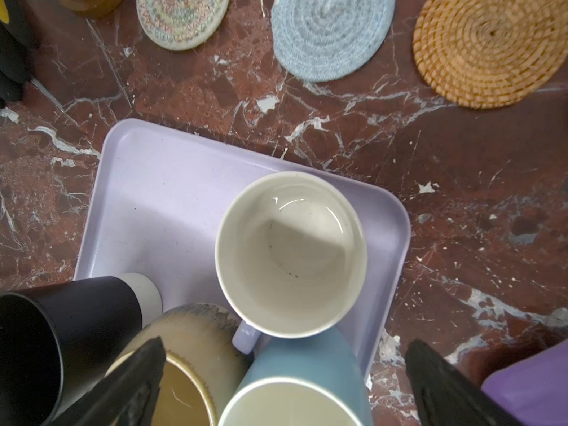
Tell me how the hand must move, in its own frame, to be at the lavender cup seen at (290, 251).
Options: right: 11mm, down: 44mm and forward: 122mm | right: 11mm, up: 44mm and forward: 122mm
right: 11mm, down: 44mm and forward: 122mm
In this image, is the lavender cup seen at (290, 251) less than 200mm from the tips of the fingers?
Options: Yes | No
Yes
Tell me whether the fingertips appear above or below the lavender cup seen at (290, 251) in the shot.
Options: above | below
below
